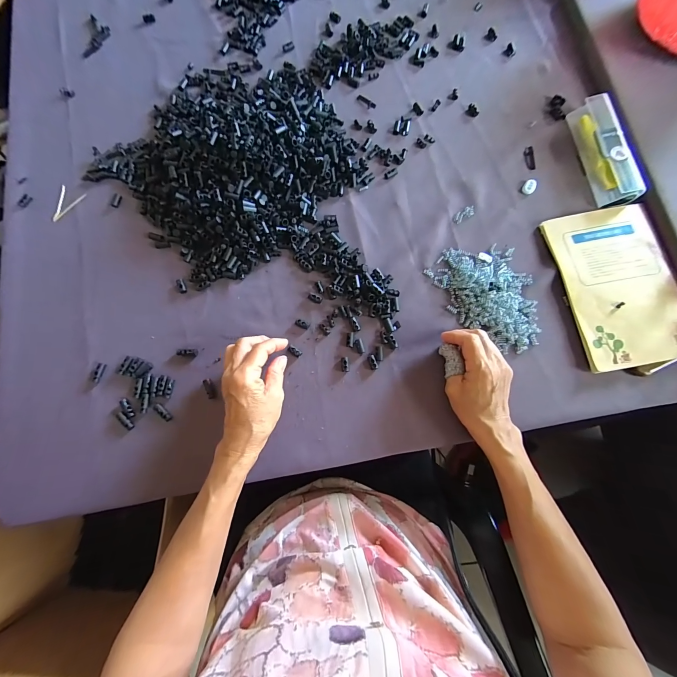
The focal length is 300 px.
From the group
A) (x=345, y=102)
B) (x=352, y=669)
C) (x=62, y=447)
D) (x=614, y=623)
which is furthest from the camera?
(x=345, y=102)

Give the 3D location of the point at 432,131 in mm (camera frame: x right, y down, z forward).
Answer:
(142, -312, 455)

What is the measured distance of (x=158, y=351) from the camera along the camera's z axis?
390mm

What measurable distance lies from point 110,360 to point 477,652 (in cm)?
47.1

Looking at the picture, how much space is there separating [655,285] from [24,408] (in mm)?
809

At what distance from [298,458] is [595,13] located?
0.809 metres

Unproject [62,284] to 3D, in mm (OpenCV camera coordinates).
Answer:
(-382, -75, 417)

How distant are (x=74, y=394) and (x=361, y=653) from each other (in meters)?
0.414

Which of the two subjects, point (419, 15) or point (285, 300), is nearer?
point (285, 300)

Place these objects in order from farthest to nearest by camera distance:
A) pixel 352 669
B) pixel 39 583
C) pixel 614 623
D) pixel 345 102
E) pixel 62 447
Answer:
pixel 39 583
pixel 345 102
pixel 62 447
pixel 614 623
pixel 352 669

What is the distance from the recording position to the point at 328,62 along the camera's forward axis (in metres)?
0.476

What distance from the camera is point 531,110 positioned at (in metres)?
0.457

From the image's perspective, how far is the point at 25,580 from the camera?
0.644 metres

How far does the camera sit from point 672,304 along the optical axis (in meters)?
0.379

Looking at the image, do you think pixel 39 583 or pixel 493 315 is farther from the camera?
pixel 39 583

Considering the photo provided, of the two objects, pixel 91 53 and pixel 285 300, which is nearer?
pixel 285 300

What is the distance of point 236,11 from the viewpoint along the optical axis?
0.510m

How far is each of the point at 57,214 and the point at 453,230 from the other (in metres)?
0.570

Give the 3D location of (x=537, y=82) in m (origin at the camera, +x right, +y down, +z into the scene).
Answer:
(0.309, -0.398, 0.468)

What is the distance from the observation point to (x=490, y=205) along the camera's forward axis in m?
0.421

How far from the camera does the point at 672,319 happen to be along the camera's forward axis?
37.4 centimetres

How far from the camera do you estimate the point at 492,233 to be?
0.416 meters

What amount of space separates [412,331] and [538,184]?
11.18 inches
